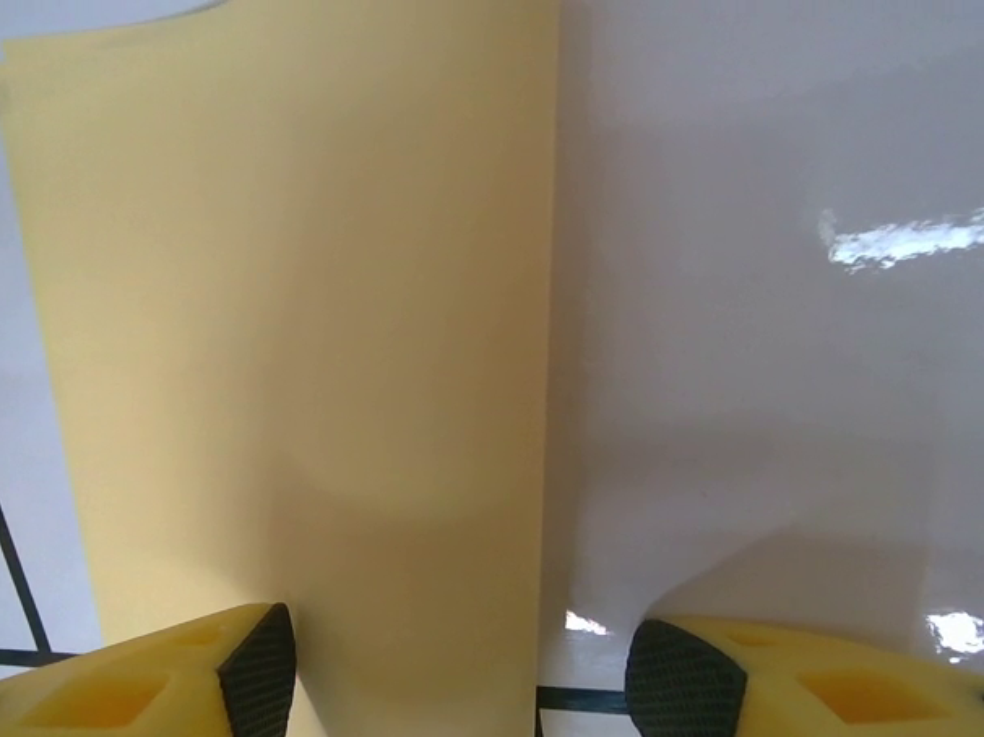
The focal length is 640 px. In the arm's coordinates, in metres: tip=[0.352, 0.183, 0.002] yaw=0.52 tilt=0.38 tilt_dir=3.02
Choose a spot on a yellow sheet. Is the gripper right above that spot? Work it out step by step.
Yellow sheet: pixel (286, 202)
Going straight down, the gripper lands at: (478, 633)
Offset right in the image ≈ -0.019 m
Offset up in the image ≈ 0.061 m
Image right, in the arm's axes = (cos(yaw), sin(yaw)) = (cos(0.52), sin(0.52)) = (0.868, 0.497)
Image up, in the arm's axes = (-sin(yaw), cos(yaw)) = (-0.497, 0.868)
Move = offset right × image right + offset up × image up = -0.019 × (0.868, 0.497) + 0.061 × (-0.497, 0.868) = (-0.047, 0.044) m
Target = tip + move = (0.352, 0.183) + (-0.047, 0.044) = (0.305, 0.227) m
Length of the move = √((-0.047)² + 0.044²) = 0.064 m
Lined up (within 0.02 m)? 0.064 ≥ 0.02, so no
